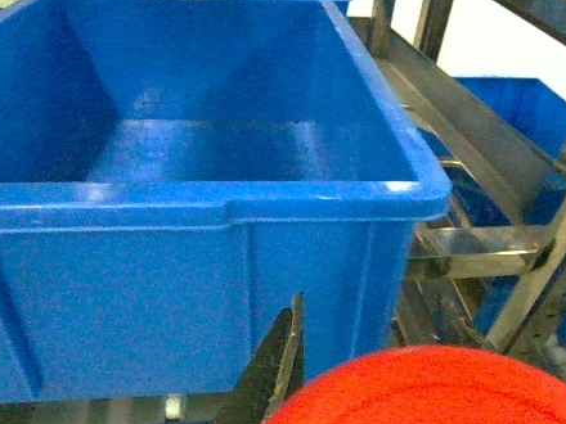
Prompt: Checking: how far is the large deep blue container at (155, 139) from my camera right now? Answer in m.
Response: ~0.676 m

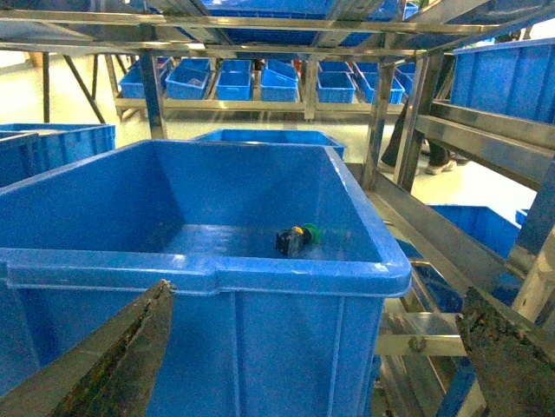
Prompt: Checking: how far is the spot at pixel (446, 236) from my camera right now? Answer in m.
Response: ~0.646 m

